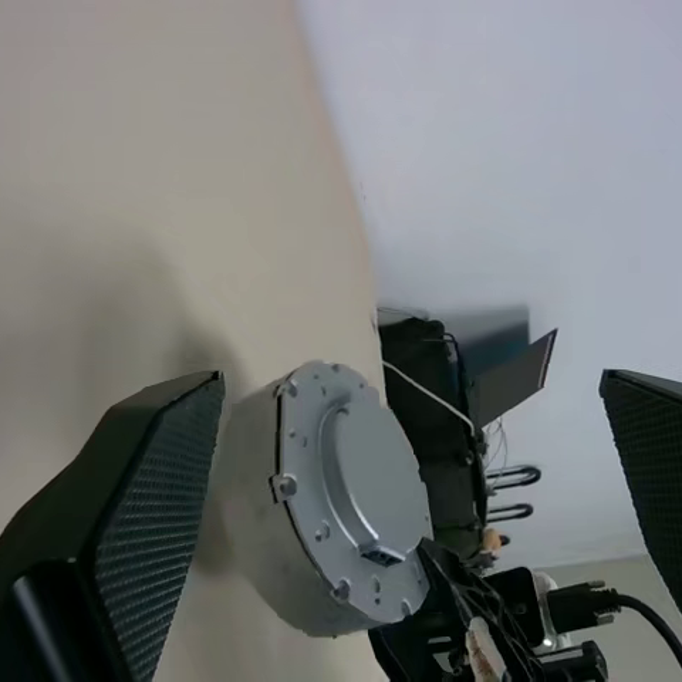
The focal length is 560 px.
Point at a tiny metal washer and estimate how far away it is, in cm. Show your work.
Position in the image: (328, 533)
Edge pixels: (298, 369), (350, 631)
Span in pixels = √((350 - 298)² + (631 - 369)²) = 267 px
Real span ≈ 8.5 cm
Depth = focal length × real span / span in pixels = 560 × 8.5 / 267 = 17.8 cm
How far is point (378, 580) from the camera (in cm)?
18.4
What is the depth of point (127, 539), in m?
0.064
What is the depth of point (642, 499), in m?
0.091
